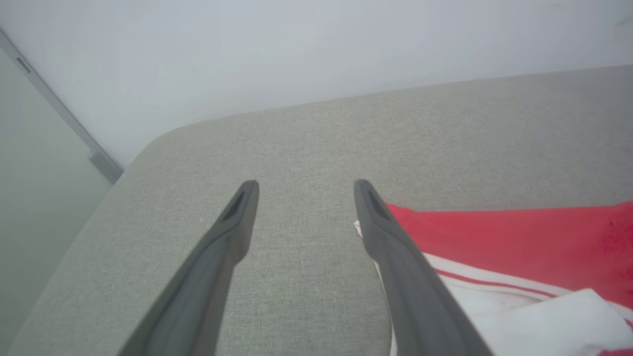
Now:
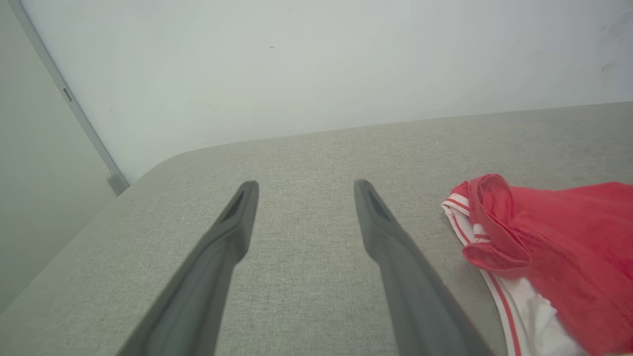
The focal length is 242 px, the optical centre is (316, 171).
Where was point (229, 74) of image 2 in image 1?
[215, 32]
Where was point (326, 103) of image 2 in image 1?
[329, 64]
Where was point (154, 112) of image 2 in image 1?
[130, 81]
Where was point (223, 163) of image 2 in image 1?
[228, 146]
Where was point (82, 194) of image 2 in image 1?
[64, 177]
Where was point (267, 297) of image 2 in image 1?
[322, 313]
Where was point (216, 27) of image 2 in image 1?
out of view
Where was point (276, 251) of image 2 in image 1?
[319, 258]
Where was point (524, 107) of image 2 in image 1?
[536, 65]
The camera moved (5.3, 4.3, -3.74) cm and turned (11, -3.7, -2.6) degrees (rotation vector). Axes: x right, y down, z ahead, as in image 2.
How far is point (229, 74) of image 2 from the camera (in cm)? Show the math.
In image 1: (215, 32)
Lens distortion: small
Without the rotation = (215, 32) rotated by (-11, 3.7, 2.6) degrees = (245, 87)
Parallax in x = 245 - 229 = 16 px
Pixels from centre = 245 - 316 = -71 px
Depth = (focal length · move right - pixels from centre · move ahead) / parallax = (242 · 5.3 - (-71) · (-3.74)) / 16 = (1282.6 - 265.54) / 16 = 1017.06 / 16 = 63.6 cm
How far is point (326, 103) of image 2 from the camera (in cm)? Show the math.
In image 1: (329, 64)
Lens distortion: small
Without the rotation = (329, 64) rotated by (-11, 3.7, 2.6) degrees = (347, 116)
Parallax in x = 347 - 326 = 21 px
Pixels from centre = 347 - 316 = 31 px
Depth = (focal length · move right - pixels from centre · move ahead) / parallax = (242 · 5.3 - 31 · (-3.74)) / 21 = (1282.6 - (-115.94)) / 21 = 1398.54 / 21 = 66.6 cm
